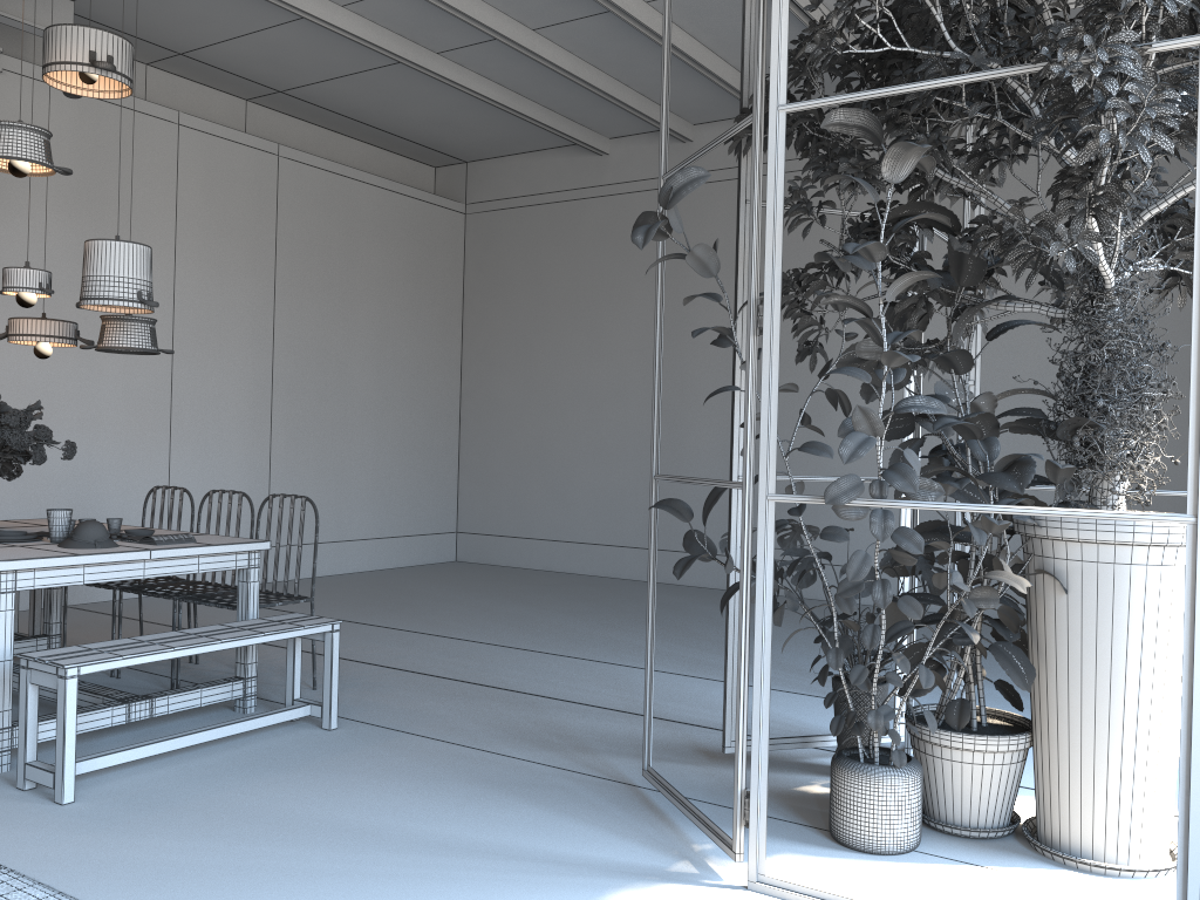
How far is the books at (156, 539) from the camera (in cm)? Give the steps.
Endpoints: (117, 539), (196, 539)
Physical size: about 34.8 cm
Apparent size = 196 - 117 = 79 px
Focal length: about 1040 px
Depth = focal length * physical size / apparent size = 1040 * 34.8 / 79 = 458.1 cm
